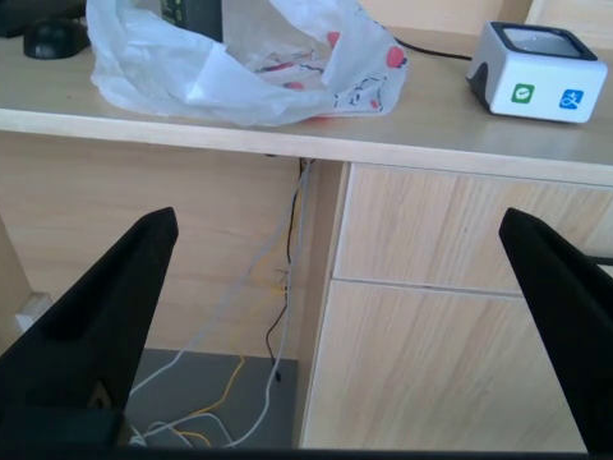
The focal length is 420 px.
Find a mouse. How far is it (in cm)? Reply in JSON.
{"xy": [54, 40], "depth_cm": 41.7}
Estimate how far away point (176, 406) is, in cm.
107.0
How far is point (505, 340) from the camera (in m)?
0.48
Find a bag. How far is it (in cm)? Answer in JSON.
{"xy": [309, 63], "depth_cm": 45.7}
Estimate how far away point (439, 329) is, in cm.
46.9
